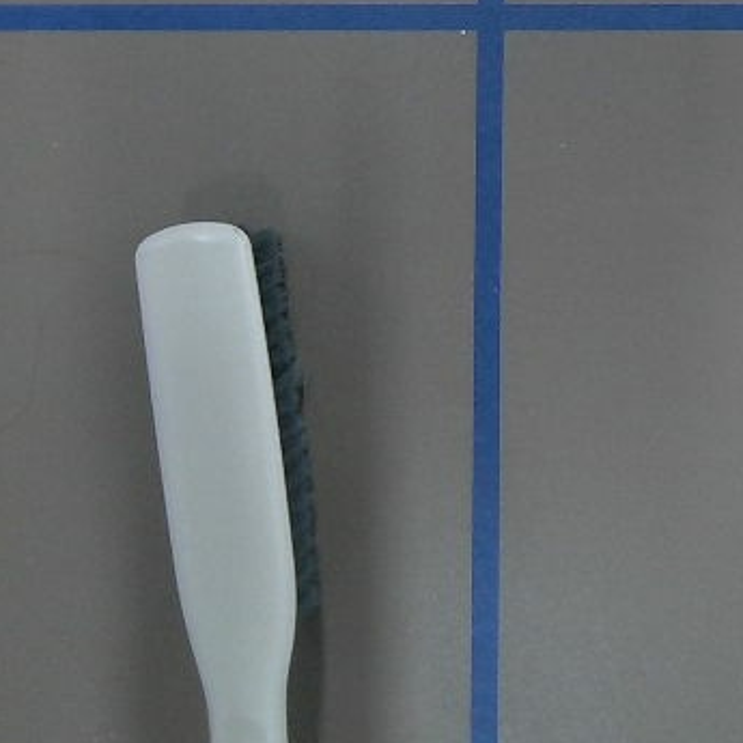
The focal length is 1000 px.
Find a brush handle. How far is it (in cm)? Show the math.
Location: (194, 268)
Edges: (169, 518), (284, 502)
Apparent size = √((284 - 169)² + (518 - 502)²) = 116 px
True size ≈ 3.7 cm
Distance = focal length × true size / apparent size = 1000 × 3.7 / 116 = 31.9 cm
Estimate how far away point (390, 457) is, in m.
0.370
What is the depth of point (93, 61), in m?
0.377
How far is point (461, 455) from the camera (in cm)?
37.0
